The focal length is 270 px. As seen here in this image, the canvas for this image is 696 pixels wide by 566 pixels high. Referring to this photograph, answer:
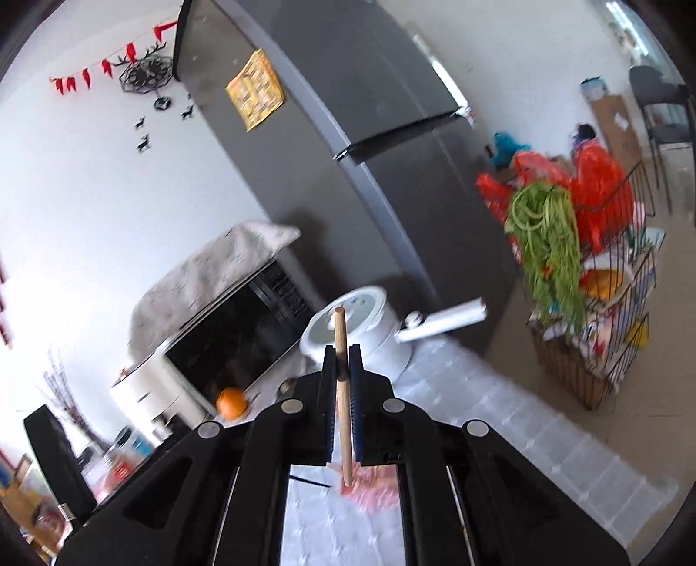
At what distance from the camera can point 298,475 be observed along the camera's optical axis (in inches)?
19.56

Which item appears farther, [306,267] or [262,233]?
[306,267]

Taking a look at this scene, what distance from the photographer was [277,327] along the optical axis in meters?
0.792

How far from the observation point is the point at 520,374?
2.298 ft

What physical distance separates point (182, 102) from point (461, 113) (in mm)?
1312

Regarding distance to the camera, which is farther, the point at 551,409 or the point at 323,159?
the point at 323,159

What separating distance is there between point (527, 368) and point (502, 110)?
92.65 inches

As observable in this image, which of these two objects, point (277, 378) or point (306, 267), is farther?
point (306, 267)

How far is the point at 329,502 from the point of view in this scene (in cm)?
40.0

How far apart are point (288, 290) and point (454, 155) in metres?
0.765

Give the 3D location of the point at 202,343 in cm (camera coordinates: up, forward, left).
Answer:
(-15.4, 66.3, 39.1)

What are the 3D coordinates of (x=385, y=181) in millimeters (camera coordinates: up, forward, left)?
(265, 626, -103)

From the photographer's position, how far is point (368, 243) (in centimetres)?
76.7

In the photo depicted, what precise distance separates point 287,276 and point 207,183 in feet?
1.924

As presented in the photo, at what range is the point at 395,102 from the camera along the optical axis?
2.236 feet

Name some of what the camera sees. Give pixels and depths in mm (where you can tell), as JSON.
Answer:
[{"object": "dark chopstick", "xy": [311, 481], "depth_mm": 462}, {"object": "pale wooden chopstick", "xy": [342, 405]}, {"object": "grey fridge", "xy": [370, 130], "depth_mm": 610}]

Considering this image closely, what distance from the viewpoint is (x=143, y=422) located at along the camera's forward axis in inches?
22.86

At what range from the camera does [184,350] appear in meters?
0.629
